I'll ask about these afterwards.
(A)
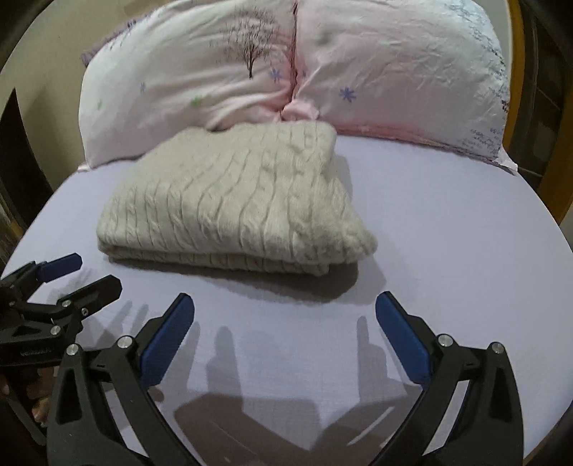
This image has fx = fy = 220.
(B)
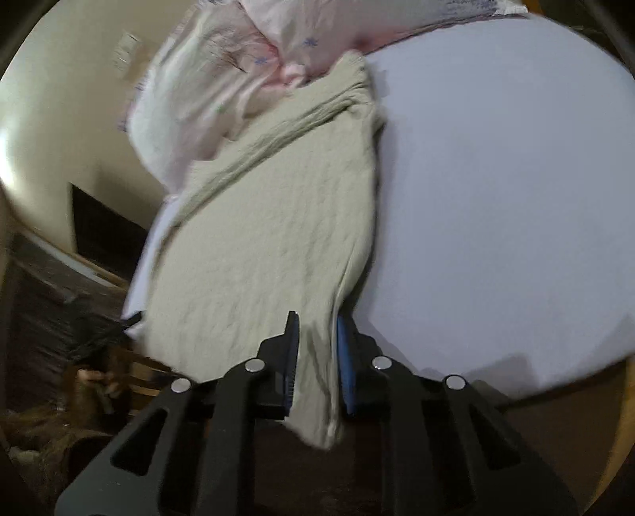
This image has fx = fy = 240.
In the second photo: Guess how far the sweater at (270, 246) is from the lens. ~18.0 cm
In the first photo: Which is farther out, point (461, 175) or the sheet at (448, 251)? point (461, 175)
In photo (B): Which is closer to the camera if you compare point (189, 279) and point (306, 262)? point (306, 262)
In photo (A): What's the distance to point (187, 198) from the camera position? ~12.6 cm
